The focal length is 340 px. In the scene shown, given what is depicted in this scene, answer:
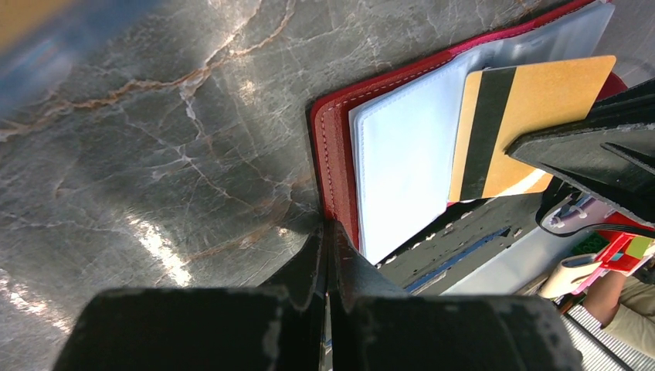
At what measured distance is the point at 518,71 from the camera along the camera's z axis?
0.428 ft

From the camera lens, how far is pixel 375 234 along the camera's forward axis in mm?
158

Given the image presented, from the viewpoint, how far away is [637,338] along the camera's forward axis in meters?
1.182

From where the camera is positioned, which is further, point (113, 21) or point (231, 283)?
point (231, 283)

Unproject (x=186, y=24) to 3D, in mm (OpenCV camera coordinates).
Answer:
(-33, -36, 74)

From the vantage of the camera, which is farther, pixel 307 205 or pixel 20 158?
pixel 307 205

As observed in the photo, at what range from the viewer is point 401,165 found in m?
0.139

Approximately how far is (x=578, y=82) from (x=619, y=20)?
9.0 cm

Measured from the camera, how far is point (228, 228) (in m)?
0.120

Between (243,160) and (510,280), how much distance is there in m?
0.486

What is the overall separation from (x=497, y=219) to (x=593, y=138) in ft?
0.470

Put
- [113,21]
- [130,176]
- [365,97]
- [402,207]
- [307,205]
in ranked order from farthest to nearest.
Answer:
[402,207] → [307,205] → [365,97] → [130,176] → [113,21]

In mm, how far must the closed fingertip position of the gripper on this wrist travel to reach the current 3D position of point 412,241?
88

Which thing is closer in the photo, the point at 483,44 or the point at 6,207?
the point at 6,207

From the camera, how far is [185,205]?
4.10 inches

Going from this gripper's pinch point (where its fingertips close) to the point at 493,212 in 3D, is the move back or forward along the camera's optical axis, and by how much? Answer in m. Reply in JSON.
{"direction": "forward", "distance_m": 0.113}

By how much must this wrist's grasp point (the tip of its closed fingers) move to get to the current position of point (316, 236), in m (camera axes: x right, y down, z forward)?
(-0.004, 0.000, -0.028)

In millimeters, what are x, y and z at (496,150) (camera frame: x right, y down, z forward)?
(79, -18, 161)

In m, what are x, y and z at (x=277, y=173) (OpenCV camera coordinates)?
(-0.019, -0.005, 0.116)

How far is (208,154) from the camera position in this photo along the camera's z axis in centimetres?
9.8

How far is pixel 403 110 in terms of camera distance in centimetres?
12.1

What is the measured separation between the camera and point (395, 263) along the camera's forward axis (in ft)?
0.728

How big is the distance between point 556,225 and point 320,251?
331 millimetres

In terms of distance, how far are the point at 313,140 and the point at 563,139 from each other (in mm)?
114

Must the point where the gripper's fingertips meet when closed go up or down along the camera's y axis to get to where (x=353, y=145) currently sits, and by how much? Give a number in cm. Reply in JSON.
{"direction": "up", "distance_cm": 3.3}

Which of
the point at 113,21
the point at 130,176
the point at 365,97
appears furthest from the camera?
the point at 365,97

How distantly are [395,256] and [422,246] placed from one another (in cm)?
2.6
